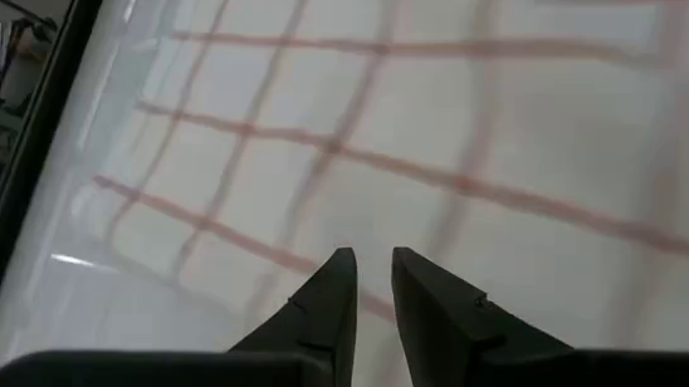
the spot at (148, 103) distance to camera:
29.9 centimeters
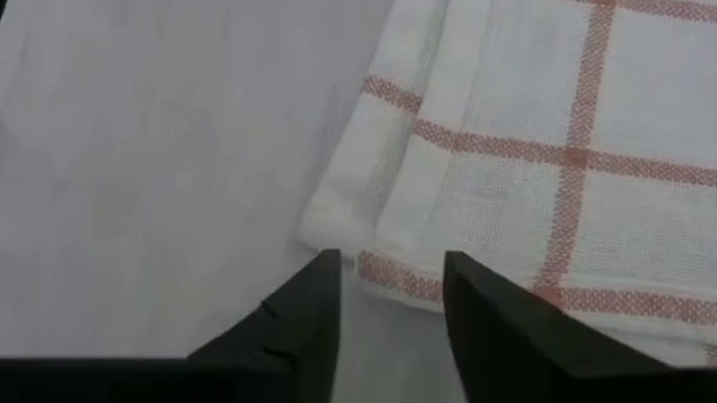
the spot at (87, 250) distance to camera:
13.8 centimeters
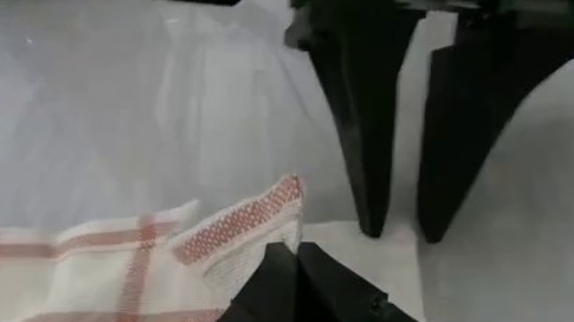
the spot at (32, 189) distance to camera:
20.4 centimeters
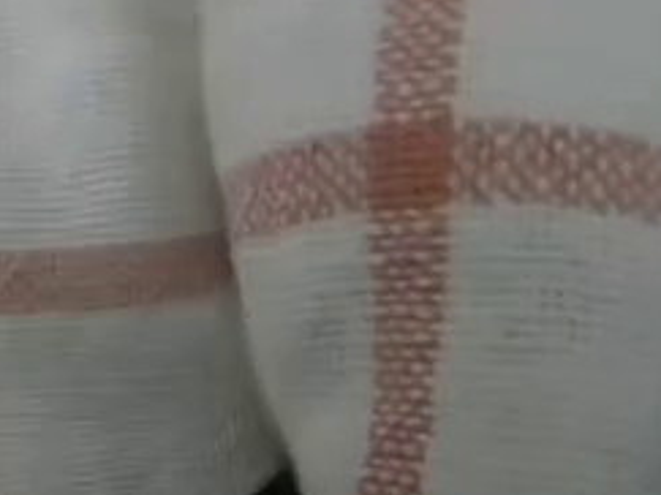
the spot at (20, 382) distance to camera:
10.3 centimeters
